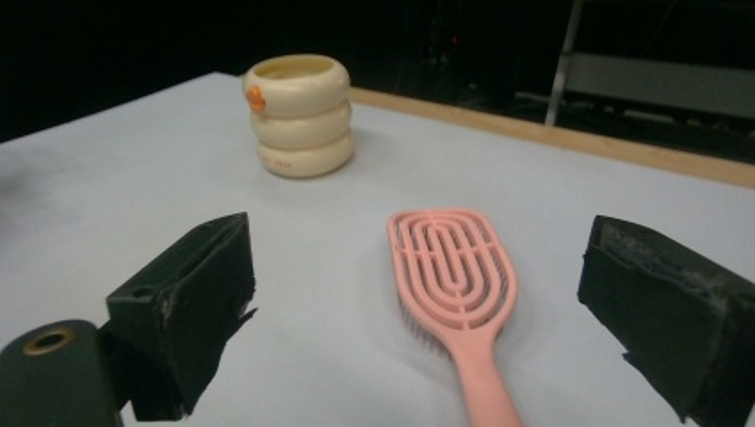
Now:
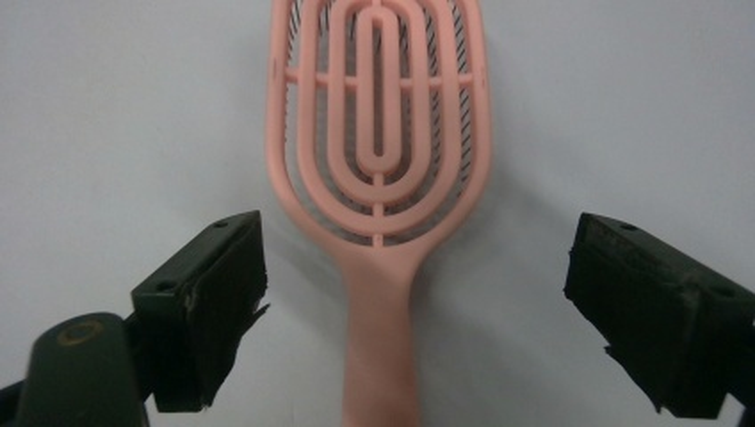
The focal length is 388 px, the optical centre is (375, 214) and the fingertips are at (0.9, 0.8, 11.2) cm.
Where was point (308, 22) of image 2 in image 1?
[405, 232]
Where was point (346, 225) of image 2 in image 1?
[446, 318]
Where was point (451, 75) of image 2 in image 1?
[482, 244]
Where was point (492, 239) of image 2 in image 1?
[536, 338]
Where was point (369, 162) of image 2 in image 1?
[451, 286]
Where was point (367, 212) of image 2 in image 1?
[456, 311]
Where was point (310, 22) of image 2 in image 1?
[406, 232]
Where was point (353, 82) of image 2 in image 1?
[433, 253]
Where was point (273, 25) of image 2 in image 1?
[390, 233]
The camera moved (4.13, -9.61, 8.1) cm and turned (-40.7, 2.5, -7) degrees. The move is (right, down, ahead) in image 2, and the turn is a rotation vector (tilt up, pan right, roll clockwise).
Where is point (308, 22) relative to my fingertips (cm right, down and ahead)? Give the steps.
In image 1: (405, 232)
Lens distortion: small
With the camera's turn undone = (405, 232) rotated by (40.7, -2.5, 7) degrees = (410, -84)
Parallax in y = -84 − 22 = -106 px
Pixels from centre = -84 − 214 = -298 px
Depth = (focal length × move down − pixels from centre × move ahead) ÷ parallax = (388 × (-9.61) − (-298) × 8.1) ÷ (-106) = (-3728.68 − (-2413.8)) ÷ (-106) = -1314.88 ÷ (-106) = 12.4 cm
Right of the camera = (x − centre x) × depth ÷ focal length = (308 − 375) × 12.4 ÷ 388 = -2.1 cm
Down from the camera = (y − centre y) × depth ÷ focal length = (22 − 214) × 12.4 ÷ 388 = -6.1 cm
Offset = (right, down, depth) − fingertips = (-2.1, -6.1, 12.4) − (0.9, 0.8, 11.2) = (-3.0, -6.9, 1.2) cm
Would the fingertips close on that exact spot? no
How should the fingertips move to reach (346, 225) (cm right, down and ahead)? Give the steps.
In image 1: (446, 318)
Lens distortion: small
With the camera's turn undone = (446, 318) rotated by (40.7, -2.5, 7) degrees = (436, 36)
Parallax in y = 36 − 225 = -189 px
Pixels from centre = 36 − 214 = -178 px
Depth = (focal length × move down − pixels from centre × move ahead) ÷ parallax = (388 × (-9.61) − (-178) × 8.1) ÷ (-189) = (-3728.68 − (-1441.8)) ÷ (-189) = -2286.88 ÷ (-189) = 12.1 cm
Right of the camera = (x − centre x) × depth ÷ focal length = (346 − 375) × 12.1 ÷ 388 = -0.9 cm
Down from the camera = (y − centre y) × depth ÷ focal length = (225 − 214) × 12.1 ÷ 388 = 0.3 cm
Offset = (right, down, depth) − fingertips = (-0.9, 0.3, 12.1) − (0.9, 0.8, 11.2) = (-1.8, -0.5, 0.9) cm
Would the fingertips close on that exact spot? maybe
